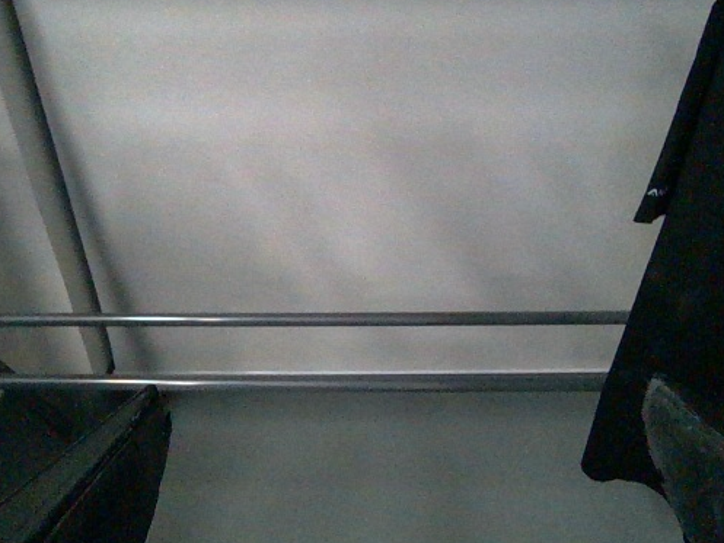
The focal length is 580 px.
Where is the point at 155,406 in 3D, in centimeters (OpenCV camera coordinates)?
(-3.4, 2.2, 9.3)

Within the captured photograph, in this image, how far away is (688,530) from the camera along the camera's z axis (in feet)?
0.290

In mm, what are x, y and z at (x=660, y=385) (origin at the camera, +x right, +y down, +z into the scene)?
(49, 19, 97)

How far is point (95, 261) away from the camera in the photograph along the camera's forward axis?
1.447 meters

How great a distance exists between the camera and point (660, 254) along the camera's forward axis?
0.731m

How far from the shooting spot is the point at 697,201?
0.692 m

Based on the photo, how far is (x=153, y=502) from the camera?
94 mm

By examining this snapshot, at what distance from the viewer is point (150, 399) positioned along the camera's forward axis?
9.5 cm

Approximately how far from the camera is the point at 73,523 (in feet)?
0.231

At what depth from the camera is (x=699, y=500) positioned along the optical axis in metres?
0.087

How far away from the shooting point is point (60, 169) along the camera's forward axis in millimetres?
1309

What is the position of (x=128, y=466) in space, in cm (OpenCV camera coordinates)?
(-3.4, 2.8, 8.3)
